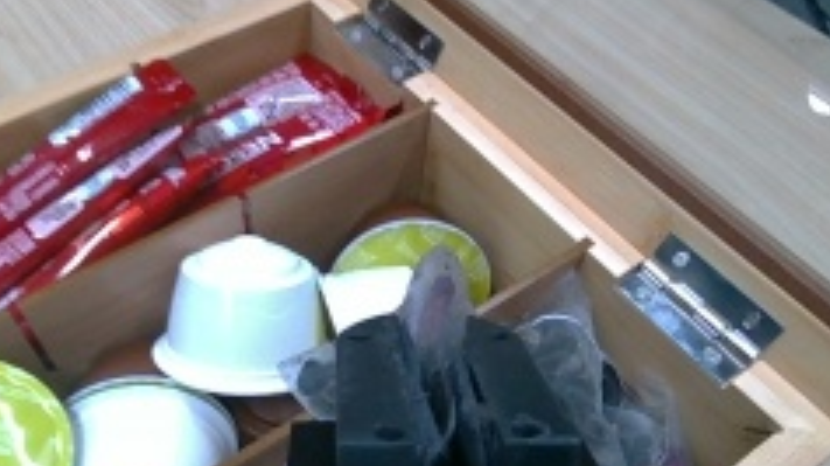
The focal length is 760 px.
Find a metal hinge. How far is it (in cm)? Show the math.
Pixel: (705, 313)
Opposite edges: (645, 260), (755, 358)
Size in pixels = √((755 - 645)² + (358 - 260)²) = 147 px
True size ≈ 3.7 cm
Depth = focal length × true size / size in pixels = 760 × 3.7 / 147 = 19.1 cm
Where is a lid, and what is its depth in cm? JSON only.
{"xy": [747, 148], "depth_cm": 20.7}
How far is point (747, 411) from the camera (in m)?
0.19
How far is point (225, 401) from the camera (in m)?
0.22
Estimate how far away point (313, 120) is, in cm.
25.7
